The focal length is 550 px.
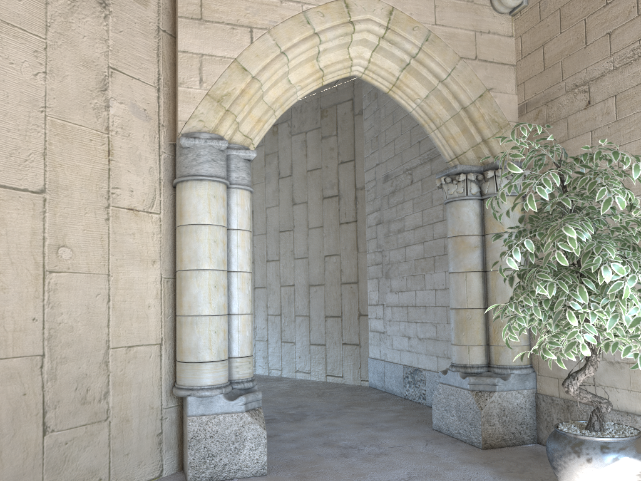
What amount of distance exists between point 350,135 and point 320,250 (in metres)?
1.33

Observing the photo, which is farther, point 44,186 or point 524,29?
point 524,29

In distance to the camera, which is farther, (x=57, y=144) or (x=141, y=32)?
(x=141, y=32)

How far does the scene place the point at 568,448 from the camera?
88.3 inches

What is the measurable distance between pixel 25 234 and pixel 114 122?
735 mm

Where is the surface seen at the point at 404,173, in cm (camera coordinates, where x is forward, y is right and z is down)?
(509, 77, -85)

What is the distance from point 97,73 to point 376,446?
2.56 m

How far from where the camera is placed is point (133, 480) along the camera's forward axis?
2686 millimetres

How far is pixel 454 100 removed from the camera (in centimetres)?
350

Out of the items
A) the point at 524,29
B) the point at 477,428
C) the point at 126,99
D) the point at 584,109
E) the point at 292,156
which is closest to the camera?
the point at 126,99

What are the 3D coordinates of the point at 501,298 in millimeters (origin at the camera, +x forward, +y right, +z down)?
(3411, 1115, 197)

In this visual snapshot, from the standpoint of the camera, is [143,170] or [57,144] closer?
[57,144]

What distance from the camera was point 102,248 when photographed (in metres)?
2.60

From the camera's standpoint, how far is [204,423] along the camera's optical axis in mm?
2756

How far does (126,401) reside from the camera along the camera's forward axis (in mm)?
2671

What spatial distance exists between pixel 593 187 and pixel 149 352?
215 centimetres

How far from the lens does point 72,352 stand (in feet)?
7.99

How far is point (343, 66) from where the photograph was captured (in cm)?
338

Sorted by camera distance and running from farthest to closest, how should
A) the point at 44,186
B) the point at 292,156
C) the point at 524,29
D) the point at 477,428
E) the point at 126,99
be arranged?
the point at 292,156 → the point at 524,29 → the point at 477,428 → the point at 126,99 → the point at 44,186

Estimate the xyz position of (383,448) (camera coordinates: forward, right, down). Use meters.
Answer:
(3.33, 0.38, 1.09)

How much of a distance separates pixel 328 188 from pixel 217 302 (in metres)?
3.70

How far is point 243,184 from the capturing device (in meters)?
3.08

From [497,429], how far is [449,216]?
135cm
